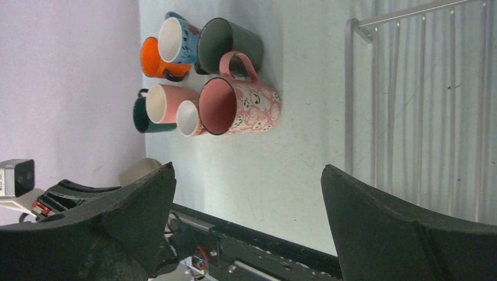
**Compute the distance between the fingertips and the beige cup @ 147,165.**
28.9 cm

